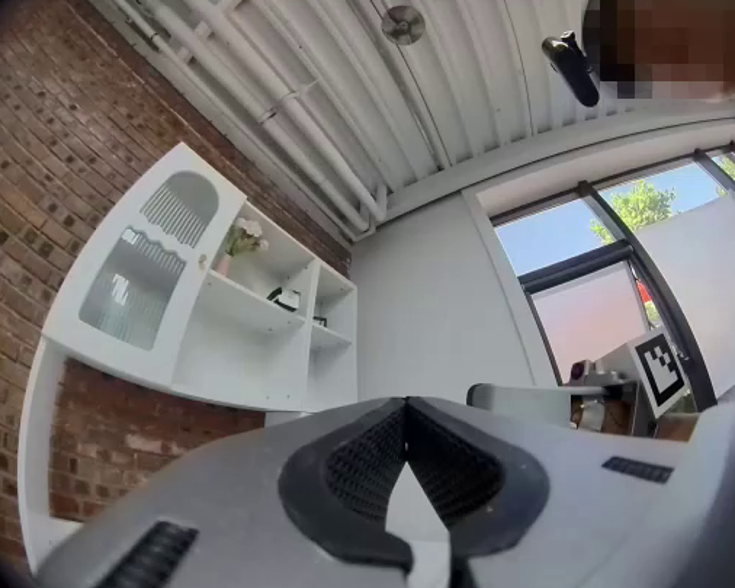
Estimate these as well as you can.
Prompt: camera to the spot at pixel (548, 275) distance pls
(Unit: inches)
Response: 46.0 inches

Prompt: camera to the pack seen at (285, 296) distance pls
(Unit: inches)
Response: 31.5 inches

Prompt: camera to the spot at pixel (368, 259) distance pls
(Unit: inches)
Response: 72.6 inches

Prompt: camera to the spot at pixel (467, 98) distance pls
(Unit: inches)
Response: 43.9 inches

